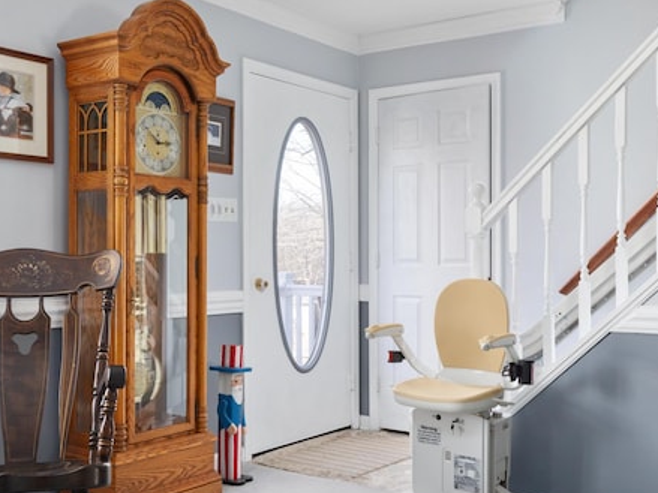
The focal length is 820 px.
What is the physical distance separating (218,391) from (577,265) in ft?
6.68

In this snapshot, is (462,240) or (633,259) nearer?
(633,259)

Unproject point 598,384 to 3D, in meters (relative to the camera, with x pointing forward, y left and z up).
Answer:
(3.24, -1.08, -0.55)

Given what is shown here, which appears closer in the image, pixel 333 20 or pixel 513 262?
pixel 513 262

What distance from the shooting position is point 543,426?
11.1 ft

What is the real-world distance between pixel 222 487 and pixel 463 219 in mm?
2121

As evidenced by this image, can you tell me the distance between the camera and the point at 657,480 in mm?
3101

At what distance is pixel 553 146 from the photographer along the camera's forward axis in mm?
3347

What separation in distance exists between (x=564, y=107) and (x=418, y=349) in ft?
5.55

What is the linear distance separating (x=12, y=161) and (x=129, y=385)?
1022 millimetres

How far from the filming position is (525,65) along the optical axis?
4.69m

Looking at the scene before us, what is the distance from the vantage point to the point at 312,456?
454 cm

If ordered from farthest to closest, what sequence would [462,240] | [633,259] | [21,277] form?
[462,240], [633,259], [21,277]

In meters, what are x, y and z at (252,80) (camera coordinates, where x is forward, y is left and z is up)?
(4.55, 0.42, 0.91)

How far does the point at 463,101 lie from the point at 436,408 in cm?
237

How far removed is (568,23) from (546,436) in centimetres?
237

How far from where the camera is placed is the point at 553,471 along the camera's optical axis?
335 centimetres

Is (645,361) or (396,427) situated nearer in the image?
(645,361)

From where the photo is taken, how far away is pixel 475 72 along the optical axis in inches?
192

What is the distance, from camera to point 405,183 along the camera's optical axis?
5.13 metres

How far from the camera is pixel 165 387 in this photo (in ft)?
11.7

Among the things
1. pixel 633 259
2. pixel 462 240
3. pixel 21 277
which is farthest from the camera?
pixel 462 240

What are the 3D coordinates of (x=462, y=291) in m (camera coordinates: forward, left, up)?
(3.45, -0.57, -0.19)
